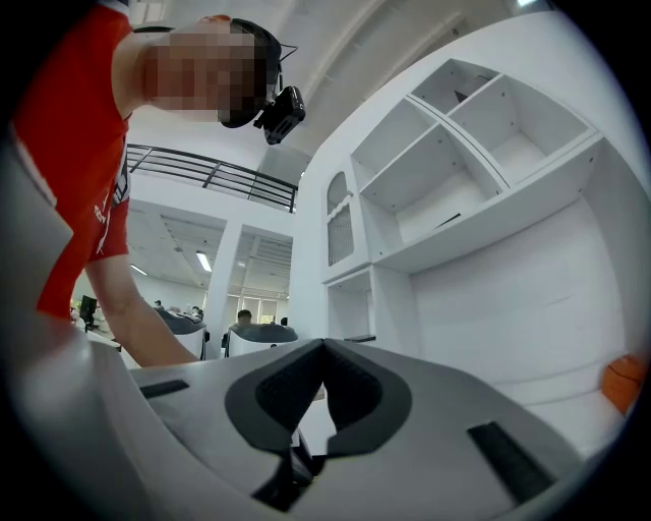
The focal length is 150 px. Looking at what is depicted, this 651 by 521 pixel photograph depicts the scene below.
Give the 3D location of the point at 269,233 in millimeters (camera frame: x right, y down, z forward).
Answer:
(-814, -374, 2089)

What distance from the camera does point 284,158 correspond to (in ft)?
10.331

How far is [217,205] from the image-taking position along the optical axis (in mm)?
1741

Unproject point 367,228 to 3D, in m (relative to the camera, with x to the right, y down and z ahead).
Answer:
(0.145, -0.110, 0.523)

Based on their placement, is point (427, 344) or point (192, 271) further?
point (192, 271)

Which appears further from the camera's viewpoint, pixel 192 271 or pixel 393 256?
pixel 192 271

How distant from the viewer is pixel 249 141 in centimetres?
278.5

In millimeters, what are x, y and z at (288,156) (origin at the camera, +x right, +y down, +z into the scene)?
(-887, -2422, 3136)

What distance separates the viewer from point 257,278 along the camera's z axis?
165.00 inches

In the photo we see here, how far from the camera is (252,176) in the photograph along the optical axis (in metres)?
2.420

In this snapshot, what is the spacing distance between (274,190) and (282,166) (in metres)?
1.163

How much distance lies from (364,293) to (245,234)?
2038 mm

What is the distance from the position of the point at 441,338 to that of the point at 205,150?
4.319m

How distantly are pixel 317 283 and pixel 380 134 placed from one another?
42.96 inches

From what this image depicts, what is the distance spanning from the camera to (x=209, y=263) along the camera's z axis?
2.771 m

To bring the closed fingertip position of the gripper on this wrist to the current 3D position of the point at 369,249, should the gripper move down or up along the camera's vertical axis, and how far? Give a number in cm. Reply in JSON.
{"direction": "up", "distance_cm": 8.5}

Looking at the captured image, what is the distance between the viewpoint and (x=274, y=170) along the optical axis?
3248 mm

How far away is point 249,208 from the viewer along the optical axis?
6.362 feet

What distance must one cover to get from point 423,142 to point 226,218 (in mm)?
2137

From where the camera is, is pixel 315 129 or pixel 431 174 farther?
pixel 315 129

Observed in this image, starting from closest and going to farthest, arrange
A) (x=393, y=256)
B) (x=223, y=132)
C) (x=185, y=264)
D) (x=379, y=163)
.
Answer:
(x=393, y=256), (x=379, y=163), (x=223, y=132), (x=185, y=264)

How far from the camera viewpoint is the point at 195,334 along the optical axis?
0.736 metres

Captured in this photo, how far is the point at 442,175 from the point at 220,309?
205.7 cm

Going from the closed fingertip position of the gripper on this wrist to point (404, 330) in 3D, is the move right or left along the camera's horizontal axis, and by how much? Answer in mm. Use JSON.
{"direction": "right", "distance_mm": 261}

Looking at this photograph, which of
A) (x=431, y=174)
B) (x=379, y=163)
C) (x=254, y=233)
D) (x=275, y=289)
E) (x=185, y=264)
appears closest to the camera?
(x=431, y=174)

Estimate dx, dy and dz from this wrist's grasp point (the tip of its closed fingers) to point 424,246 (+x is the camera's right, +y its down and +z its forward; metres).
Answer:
(0.261, -0.087, 0.250)

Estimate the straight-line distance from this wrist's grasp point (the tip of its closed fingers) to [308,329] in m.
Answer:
1.275
